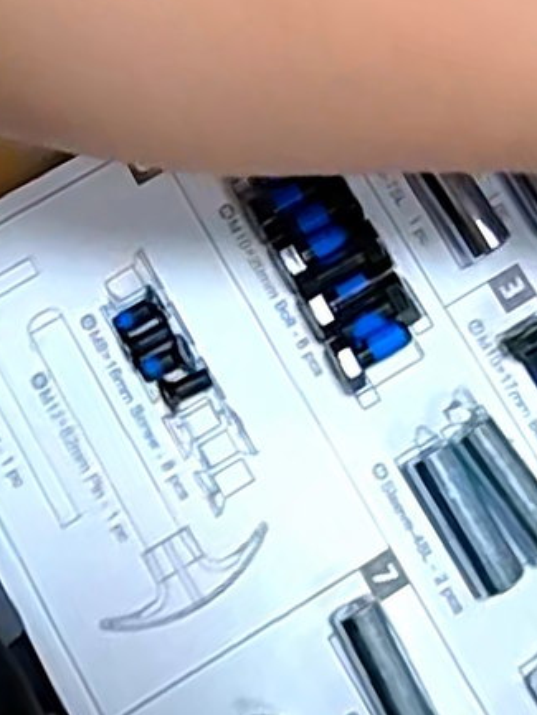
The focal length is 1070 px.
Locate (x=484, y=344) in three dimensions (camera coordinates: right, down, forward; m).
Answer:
(0.072, -0.005, 0.356)

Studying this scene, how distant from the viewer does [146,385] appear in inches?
14.25

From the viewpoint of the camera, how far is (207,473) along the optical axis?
0.362 metres

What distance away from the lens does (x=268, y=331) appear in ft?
1.182

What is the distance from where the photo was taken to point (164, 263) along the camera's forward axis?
0.362 meters

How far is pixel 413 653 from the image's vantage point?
1.173 ft

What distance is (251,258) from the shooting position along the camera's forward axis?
1.183 ft

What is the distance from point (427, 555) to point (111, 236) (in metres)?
0.146

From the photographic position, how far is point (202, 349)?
1.186 feet

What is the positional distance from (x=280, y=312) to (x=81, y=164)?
84 mm

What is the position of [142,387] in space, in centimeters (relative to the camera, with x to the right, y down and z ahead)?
(-4.1, 0.8, 36.2)

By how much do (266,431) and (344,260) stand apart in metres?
0.061

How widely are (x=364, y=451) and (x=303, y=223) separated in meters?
0.077

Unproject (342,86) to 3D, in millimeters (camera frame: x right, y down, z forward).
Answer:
(18, -66, 254)

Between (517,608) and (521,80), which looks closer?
(521,80)

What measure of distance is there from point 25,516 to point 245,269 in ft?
0.344

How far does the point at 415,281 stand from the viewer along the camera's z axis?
35.5 cm

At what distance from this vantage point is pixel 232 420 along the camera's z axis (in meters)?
0.362

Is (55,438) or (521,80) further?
(55,438)

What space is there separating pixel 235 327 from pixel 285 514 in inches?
2.43

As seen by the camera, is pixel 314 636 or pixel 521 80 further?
pixel 314 636
